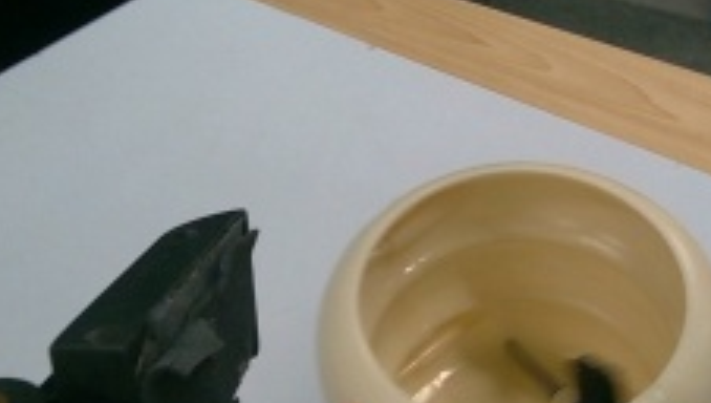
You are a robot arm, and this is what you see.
Quick one: depth of the cream plastic jar seen at (523, 379)? (Unit: inches)
Answer:
9.4
Checking: how far is the surface at (231, 133) from my camera right now? (Unit: inches)
Answer:
15.2
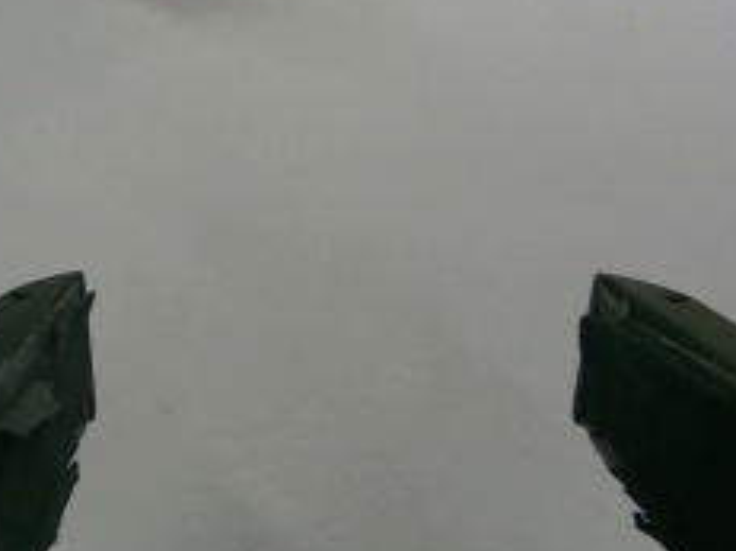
Quick one: depth of the surface at (176, 412)? (Unit: inches)
Answer:
6.7
Checking: how far is the surface at (667, 453) from my camera right now? (Unit: inches)
Answer:
3.3
